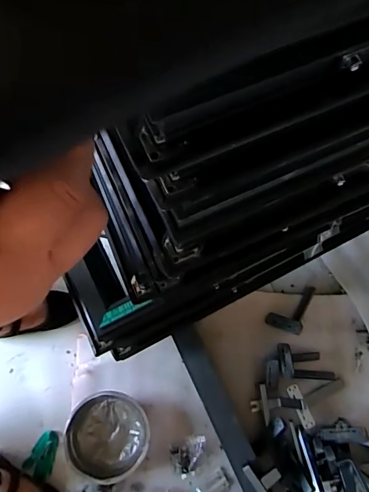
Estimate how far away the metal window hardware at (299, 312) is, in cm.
101.4
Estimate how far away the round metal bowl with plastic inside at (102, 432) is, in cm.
90.1
